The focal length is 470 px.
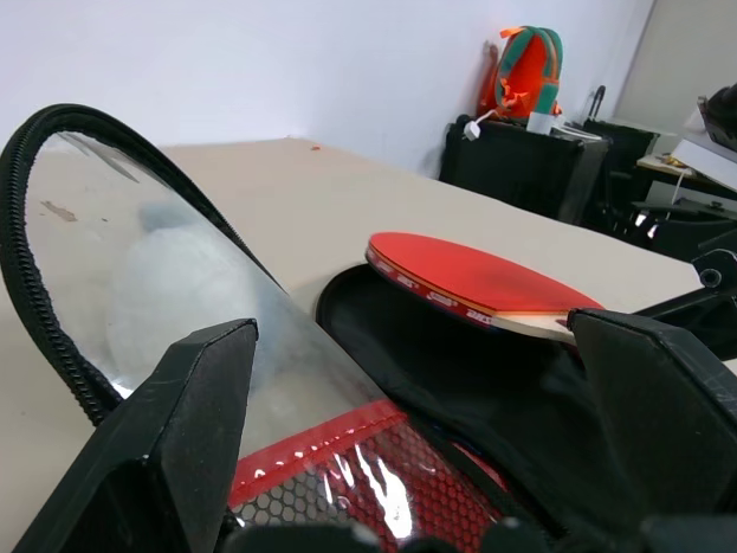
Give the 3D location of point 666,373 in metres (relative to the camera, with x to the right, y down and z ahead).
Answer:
(0.046, 0.015, 0.071)

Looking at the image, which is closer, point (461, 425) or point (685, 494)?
point (685, 494)

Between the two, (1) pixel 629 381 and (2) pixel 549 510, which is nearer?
(1) pixel 629 381

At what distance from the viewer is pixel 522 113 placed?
1.168 m

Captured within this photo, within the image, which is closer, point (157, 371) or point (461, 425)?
point (157, 371)

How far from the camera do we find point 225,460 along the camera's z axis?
3.17 inches

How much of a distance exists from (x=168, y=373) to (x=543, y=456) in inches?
7.22

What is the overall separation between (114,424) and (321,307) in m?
0.227

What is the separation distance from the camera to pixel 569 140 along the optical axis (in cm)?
103.8

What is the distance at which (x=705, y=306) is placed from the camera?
0.206 metres

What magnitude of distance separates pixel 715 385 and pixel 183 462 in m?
0.075

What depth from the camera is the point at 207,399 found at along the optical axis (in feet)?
0.245

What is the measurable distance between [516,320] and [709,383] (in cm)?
16.6

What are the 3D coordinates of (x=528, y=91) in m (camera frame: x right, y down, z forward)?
(0.394, -0.455, 1.142)

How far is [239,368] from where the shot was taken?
93mm

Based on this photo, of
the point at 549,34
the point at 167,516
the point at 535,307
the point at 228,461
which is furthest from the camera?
the point at 549,34

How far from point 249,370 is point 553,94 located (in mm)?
1200

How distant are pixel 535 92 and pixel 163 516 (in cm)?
124.8

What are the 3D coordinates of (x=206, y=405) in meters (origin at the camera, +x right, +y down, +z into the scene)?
(-0.026, 0.021, 0.074)

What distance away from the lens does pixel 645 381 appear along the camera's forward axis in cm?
7.6

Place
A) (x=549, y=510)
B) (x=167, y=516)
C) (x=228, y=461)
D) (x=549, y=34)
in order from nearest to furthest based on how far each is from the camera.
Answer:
1. (x=167, y=516)
2. (x=228, y=461)
3. (x=549, y=510)
4. (x=549, y=34)

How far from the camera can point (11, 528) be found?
0.508 ft

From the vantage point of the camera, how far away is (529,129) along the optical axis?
113.5 cm
